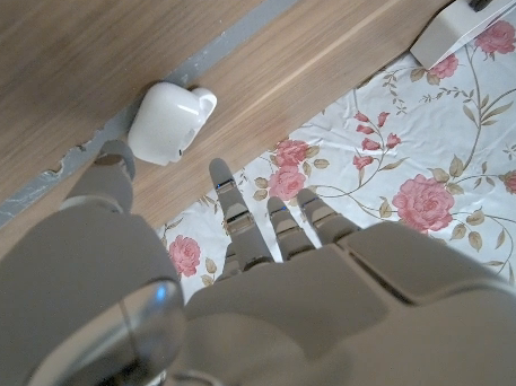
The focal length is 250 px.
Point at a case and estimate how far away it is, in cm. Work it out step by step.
Pixel: (169, 122)
Edge pixels: (149, 161), (186, 89)
Apparent size = sqrt((186 - 149)**2 + (161 - 89)**2) = 81 px
Actual size ~ 5.3 cm
Distance from the camera = focal length * actual size / apparent size = 250 * 5.3 / 81 = 16.4 cm
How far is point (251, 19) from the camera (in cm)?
15.7
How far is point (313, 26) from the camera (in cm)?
20.2
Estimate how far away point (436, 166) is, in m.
0.372
